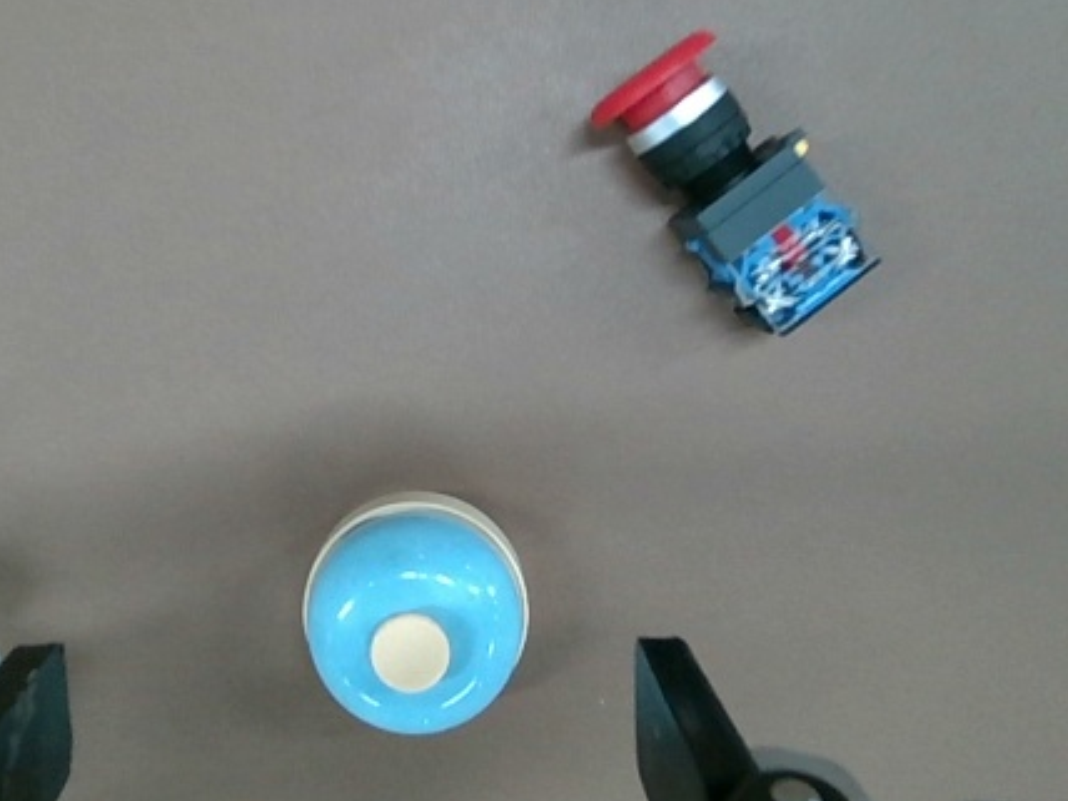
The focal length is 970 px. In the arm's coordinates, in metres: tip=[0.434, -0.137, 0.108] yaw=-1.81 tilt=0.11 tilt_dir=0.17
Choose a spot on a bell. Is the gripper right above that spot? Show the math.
Bell: pixel (417, 610)
Going straight down, the gripper lands at: (386, 525)
Gap right in the image ≈ 0.009 m
Gap up in the image ≈ -0.018 m
Image right, in the arm's axes = (cos(yaw), sin(yaw)) = (cos(-1.81), sin(-1.81)) = (-0.237, -0.972)
Image up, in the arm's axes = (-sin(yaw), cos(yaw)) = (0.972, -0.237)
Move = gap right × image right + gap up × image up = 0.009 × (-0.237, -0.972) + (-0.018) × (0.972, -0.237) = (-0.020, -0.004) m
Target = tip + move = (0.434, -0.137) + (-0.020, -0.004) = (0.414, -0.141) m
Length of the move = √((-0.020)² + (-0.004)²) = 0.02040 m
Lined up (within 0.02 m)? 0.02040 ≥ 0.02, so no
